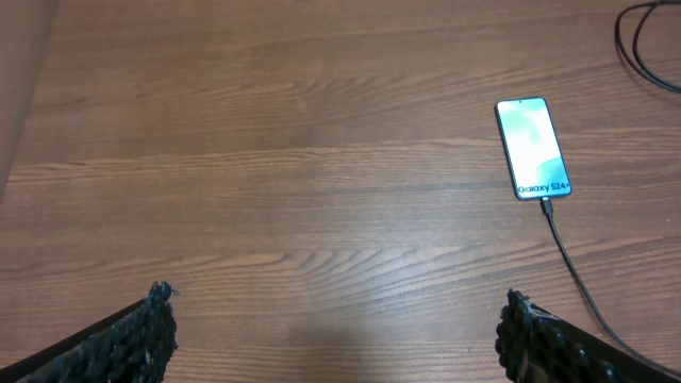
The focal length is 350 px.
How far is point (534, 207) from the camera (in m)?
0.48
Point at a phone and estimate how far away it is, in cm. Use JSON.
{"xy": [537, 168], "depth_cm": 49.4}
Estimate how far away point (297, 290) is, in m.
0.47
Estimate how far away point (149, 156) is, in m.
0.55
